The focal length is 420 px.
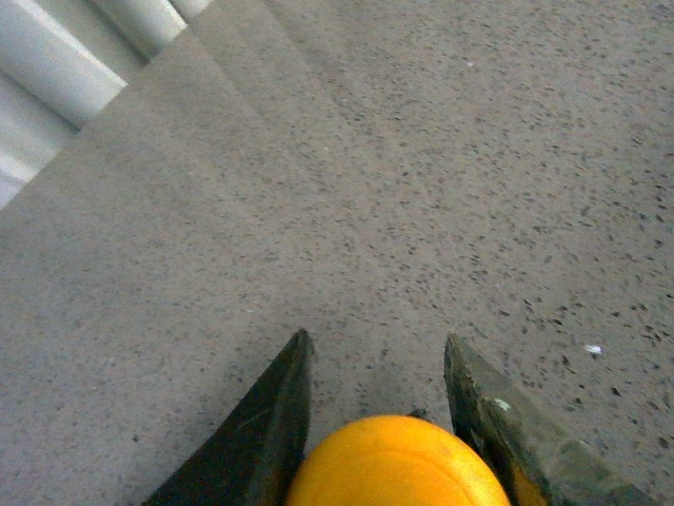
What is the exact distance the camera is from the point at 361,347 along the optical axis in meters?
0.160

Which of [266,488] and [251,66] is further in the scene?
[251,66]

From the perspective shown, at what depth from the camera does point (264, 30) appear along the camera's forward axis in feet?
1.085

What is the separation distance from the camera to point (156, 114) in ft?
1.122

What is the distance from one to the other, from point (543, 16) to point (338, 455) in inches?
8.91

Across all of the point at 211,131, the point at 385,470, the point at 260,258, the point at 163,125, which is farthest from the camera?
the point at 163,125

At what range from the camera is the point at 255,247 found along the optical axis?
0.214 metres

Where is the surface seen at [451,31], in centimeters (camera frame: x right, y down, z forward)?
(6.2, -12.4, 22.7)

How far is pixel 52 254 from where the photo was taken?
30.8 cm

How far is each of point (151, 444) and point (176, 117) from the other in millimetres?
243

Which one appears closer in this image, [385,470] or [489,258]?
[385,470]

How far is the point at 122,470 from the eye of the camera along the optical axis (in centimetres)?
18.2

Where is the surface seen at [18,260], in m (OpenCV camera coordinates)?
(-0.250, 0.001, 0.327)

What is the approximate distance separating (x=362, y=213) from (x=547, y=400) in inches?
4.15

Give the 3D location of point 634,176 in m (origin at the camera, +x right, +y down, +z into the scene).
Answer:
(0.105, -0.029, 0.147)

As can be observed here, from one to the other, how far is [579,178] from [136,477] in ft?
0.708

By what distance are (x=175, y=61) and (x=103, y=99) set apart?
0.074m

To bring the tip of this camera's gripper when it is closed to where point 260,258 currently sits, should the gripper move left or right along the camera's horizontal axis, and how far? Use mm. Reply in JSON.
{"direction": "left", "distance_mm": 46}

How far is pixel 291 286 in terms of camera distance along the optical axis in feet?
0.624

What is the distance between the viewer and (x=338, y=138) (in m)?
0.226

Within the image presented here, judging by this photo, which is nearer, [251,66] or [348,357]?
[348,357]

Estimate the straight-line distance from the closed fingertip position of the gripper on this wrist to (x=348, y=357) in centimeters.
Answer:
6.0

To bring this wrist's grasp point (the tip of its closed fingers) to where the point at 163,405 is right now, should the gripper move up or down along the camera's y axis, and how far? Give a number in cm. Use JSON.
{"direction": "down", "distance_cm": 4.5}

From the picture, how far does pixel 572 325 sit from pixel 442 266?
0.048 meters

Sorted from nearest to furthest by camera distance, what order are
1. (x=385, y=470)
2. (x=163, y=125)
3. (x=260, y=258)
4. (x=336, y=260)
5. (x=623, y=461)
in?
1. (x=385, y=470)
2. (x=623, y=461)
3. (x=336, y=260)
4. (x=260, y=258)
5. (x=163, y=125)

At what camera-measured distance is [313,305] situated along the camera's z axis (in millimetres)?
179

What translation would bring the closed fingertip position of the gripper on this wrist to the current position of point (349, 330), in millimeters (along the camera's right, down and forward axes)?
(-4, 7, 64)
